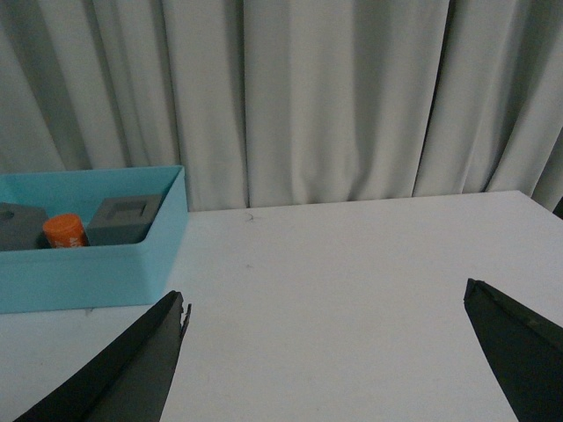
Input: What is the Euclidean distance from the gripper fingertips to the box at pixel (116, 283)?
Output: 40.1 cm
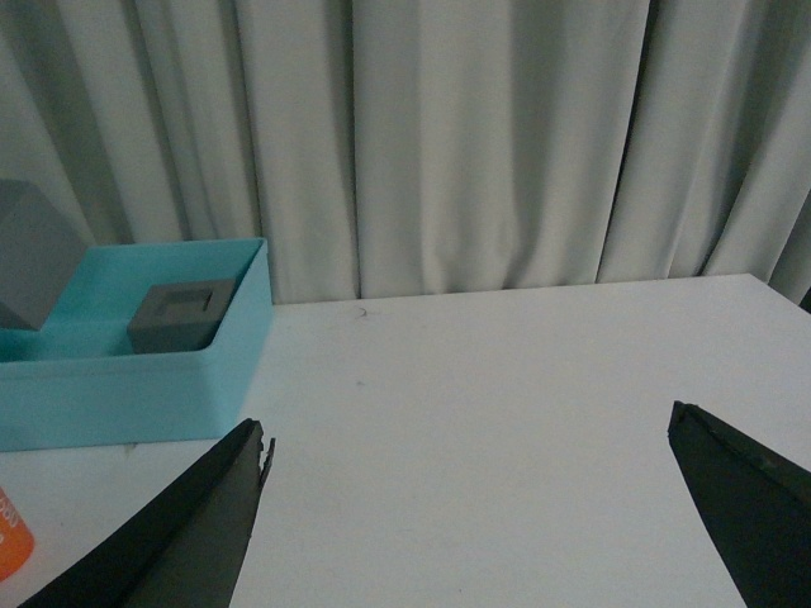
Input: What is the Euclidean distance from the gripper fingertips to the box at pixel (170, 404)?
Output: 39.8 cm
